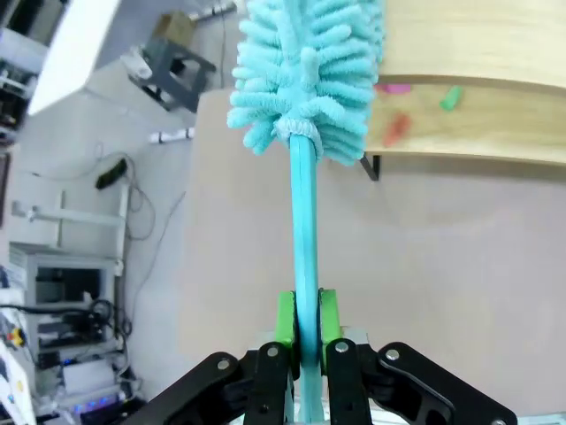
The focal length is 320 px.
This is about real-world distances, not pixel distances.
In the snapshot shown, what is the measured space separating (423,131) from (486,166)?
20.1 cm

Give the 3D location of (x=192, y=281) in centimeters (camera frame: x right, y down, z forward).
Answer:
(-19.9, 13.3, 65.1)

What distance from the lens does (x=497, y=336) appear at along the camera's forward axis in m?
0.42

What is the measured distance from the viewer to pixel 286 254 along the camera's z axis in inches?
22.78

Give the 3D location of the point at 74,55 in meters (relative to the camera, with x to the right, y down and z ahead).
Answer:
(-0.918, -0.704, 1.048)

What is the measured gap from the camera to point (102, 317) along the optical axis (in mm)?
1737

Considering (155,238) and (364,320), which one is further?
(155,238)

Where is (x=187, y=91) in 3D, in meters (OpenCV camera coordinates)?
(-0.579, -0.742, 1.733)

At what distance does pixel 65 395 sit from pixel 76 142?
2.07m

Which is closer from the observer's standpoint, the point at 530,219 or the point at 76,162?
the point at 530,219

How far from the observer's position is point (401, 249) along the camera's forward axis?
503 millimetres

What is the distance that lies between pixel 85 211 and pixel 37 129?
69.83 inches

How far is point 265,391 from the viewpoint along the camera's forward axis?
0.288ft

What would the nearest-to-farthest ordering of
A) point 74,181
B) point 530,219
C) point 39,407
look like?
point 530,219
point 39,407
point 74,181

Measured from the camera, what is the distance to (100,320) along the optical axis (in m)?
1.72

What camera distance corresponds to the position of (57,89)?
1053 millimetres

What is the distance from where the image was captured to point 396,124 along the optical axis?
14.47 inches

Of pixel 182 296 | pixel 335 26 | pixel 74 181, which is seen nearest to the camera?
pixel 335 26

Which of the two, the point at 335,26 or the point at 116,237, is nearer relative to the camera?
the point at 335,26

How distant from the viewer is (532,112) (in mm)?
300

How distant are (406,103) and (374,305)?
32.4 centimetres

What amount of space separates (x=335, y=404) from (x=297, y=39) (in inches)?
5.72

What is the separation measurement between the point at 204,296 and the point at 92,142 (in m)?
2.29
